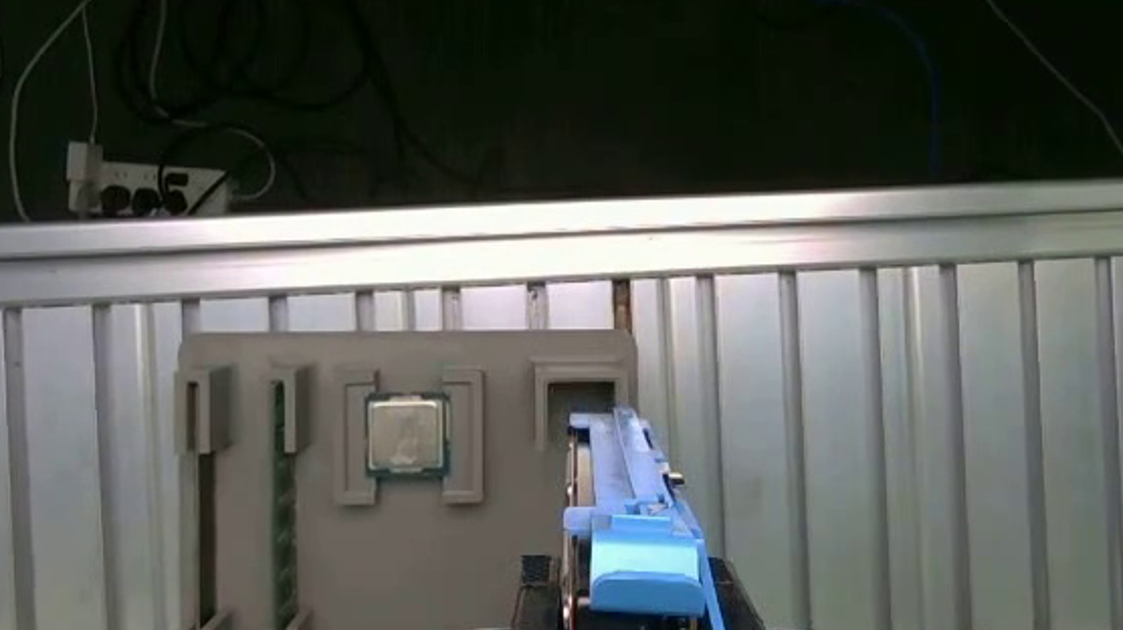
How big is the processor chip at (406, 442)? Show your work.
True span ≈ 3.6 cm
Edges: (406, 394), (406, 475)
Span in the image = 475 − 394 = 81 px
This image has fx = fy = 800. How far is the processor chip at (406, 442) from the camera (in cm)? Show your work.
Distance = focal length × true span / span in the image = 800 × 3.6 / 81 = 35.6 cm
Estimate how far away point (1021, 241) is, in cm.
38.8
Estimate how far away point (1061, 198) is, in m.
0.388
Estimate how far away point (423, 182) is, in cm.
119.1
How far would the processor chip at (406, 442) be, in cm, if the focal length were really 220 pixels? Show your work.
Distance = focal length × true span / span in the image = 220 × 3.6 / 81 = 9.8 cm
